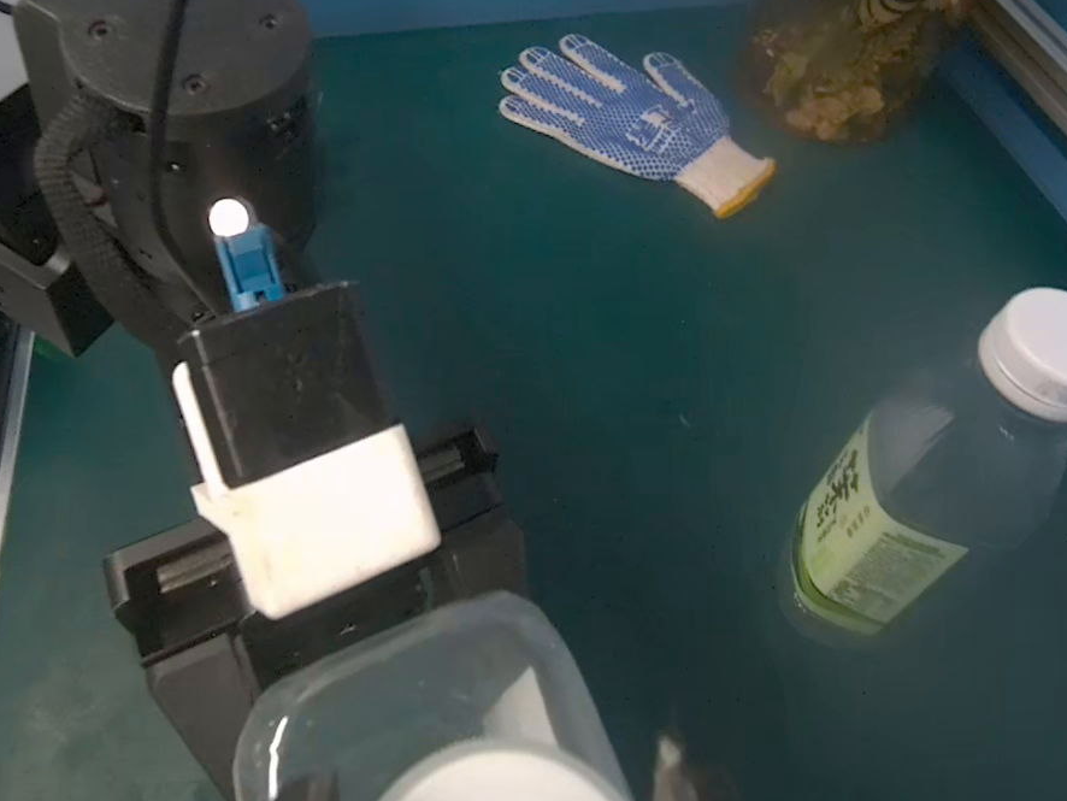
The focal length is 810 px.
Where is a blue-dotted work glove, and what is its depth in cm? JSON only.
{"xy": [632, 123], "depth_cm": 64.4}
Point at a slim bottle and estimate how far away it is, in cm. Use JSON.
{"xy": [945, 475], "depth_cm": 30.2}
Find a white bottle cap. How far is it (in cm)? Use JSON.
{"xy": [1057, 354], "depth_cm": 26.5}
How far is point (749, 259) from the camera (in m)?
0.566
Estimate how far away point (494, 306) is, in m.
0.533
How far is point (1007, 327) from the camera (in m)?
0.275
